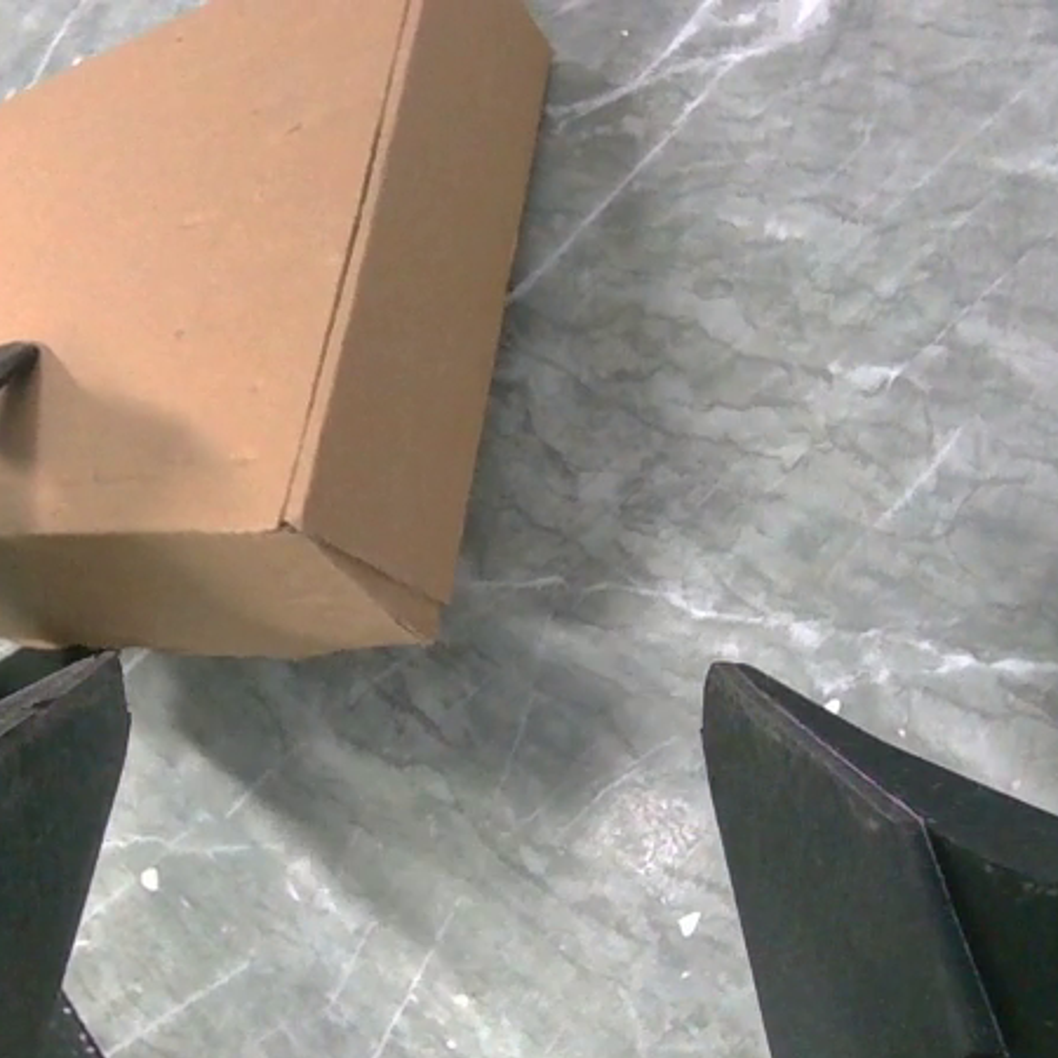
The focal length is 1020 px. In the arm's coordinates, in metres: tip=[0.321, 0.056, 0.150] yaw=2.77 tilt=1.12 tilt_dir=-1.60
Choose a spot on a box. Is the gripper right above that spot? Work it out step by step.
Box: at (217, 217)
Going straight down, the gripper lands at: (750, 695)
Error right in the image ≈ -0.115 m
Error up in the image ≈ 0.130 m
Image right, in the arm's axes = (cos(yaw), sin(yaw)) = (cos(2.77), sin(2.77)) = (-0.932, 0.363)
Image up, in the arm's axes = (-sin(yaw), cos(yaw)) = (-0.363, -0.932)
Move = error right × image right + error up × image up = -0.115 × (-0.932, 0.363) + 0.130 × (-0.363, -0.932) = (0.060, -0.163) m
New position = tip + move = (0.321, 0.056) + (0.060, -0.163) = (0.381, -0.107) m
Length of the move = √(0.060² + (-0.163)²) = 0.174 m
Lined up (within 0.02 m)? 0.174 ≥ 0.02, so no
